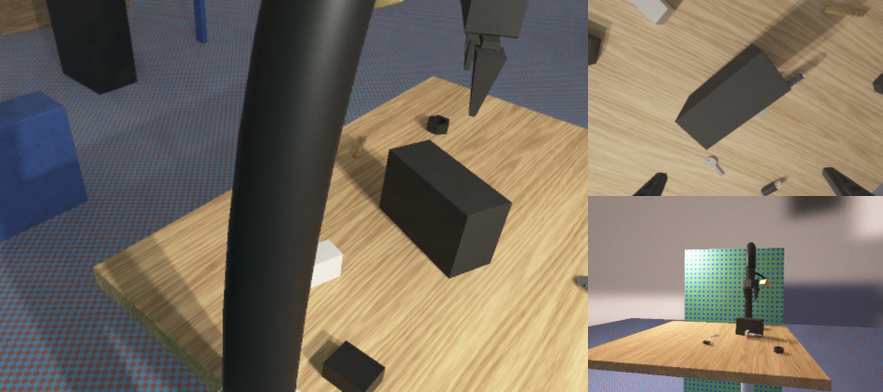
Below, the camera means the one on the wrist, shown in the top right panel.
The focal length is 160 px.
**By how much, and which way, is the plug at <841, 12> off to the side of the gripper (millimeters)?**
153 mm to the right

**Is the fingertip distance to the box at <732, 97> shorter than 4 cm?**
No

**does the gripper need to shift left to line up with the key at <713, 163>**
Yes

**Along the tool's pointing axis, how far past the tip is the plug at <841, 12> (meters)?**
0.172 m

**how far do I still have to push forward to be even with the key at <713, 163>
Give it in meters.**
0.183 m

